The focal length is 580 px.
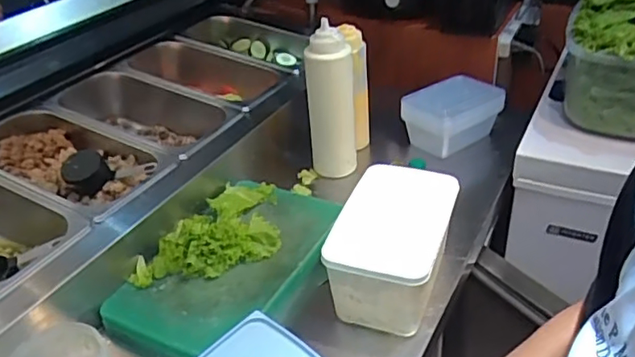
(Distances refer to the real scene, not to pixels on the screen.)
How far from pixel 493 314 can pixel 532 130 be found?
1.109ft

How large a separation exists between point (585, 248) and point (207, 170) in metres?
0.645

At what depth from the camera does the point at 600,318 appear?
0.310 metres

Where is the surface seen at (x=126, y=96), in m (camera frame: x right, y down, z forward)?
(-0.364, -0.157, 1.101)

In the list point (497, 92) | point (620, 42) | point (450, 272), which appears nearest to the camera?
point (450, 272)

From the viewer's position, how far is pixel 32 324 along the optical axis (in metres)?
0.656

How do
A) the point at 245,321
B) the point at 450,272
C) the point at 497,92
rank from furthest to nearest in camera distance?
the point at 497,92, the point at 450,272, the point at 245,321

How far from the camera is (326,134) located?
39.46 inches

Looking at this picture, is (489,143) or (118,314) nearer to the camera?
(118,314)

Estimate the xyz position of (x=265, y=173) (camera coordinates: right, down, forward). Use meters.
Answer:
(-0.093, -0.009, 1.042)

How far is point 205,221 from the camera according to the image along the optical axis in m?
0.830

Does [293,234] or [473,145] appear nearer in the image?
[293,234]

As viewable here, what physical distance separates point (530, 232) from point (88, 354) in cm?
73.0

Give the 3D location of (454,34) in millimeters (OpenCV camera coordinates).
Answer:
(305, -322, 1294)

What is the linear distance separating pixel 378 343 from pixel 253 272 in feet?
0.635

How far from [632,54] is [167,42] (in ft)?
2.848

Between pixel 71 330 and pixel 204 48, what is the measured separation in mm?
767

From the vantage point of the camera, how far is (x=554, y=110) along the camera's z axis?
3.541 feet

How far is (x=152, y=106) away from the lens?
1.112 meters

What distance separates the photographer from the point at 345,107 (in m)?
1.005

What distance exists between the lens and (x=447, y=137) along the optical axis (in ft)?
3.378

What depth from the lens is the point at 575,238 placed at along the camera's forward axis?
3.240 ft

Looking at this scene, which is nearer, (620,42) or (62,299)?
(62,299)
